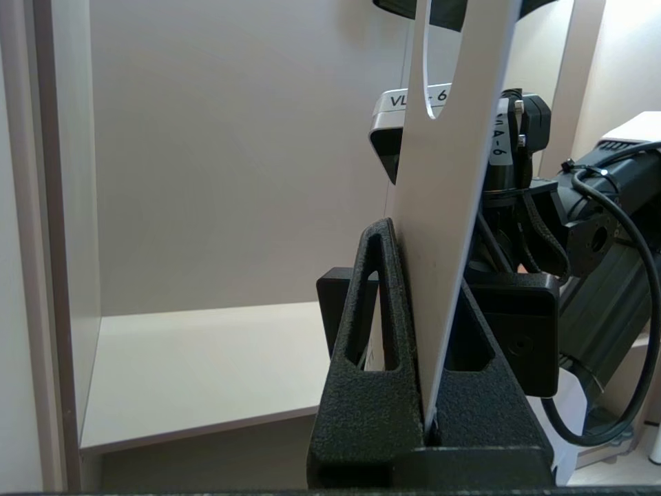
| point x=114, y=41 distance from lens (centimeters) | 87.7 |
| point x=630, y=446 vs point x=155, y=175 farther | point x=630, y=446 |
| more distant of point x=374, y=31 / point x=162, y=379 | point x=374, y=31 |
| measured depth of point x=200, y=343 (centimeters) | 97.9 |
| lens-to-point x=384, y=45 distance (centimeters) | 106.2 |
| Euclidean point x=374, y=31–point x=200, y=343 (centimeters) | 80.1 |
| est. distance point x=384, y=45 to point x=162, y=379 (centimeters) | 87.0 |
